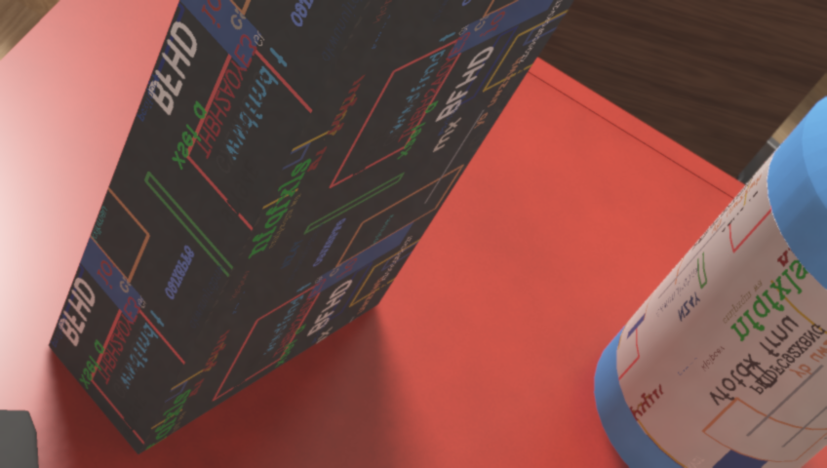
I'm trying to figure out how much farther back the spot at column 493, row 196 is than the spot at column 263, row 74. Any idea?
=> Around 0.20 meters
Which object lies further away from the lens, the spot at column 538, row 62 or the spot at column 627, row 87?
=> The spot at column 627, row 87
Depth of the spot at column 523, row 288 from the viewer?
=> Around 0.50 meters
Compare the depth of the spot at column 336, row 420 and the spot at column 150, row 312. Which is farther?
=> The spot at column 336, row 420
